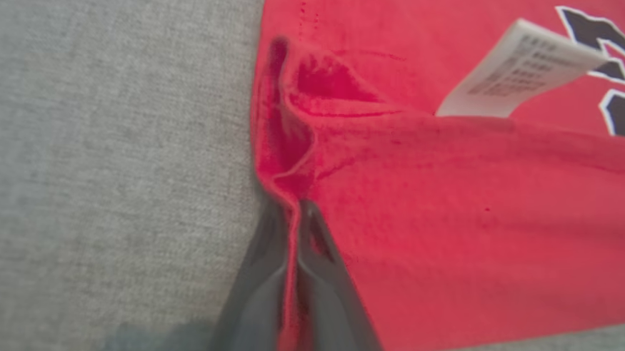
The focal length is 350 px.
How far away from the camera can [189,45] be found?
0.105m

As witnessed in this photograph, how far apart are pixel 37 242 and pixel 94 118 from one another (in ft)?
0.111

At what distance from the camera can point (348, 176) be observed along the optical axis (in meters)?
0.100

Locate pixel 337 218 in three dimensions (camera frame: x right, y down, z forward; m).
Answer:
(0.007, 0.012, 0.094)

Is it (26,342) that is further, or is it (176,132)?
(176,132)

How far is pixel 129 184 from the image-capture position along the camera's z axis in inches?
3.39

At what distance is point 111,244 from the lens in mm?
80

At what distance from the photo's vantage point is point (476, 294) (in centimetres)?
9.9

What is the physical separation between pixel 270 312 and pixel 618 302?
12.0 centimetres

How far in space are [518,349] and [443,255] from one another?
3.8cm

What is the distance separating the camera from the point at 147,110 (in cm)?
9.4

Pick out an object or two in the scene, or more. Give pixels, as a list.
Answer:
- upstanding care label (520,65)

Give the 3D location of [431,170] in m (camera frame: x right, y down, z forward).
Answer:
(0.036, -0.002, 0.107)

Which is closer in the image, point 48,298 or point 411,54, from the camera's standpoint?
point 48,298

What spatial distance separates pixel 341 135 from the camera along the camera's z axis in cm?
9.9

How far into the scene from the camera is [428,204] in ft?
0.338

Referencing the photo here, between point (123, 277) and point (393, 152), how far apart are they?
79 mm
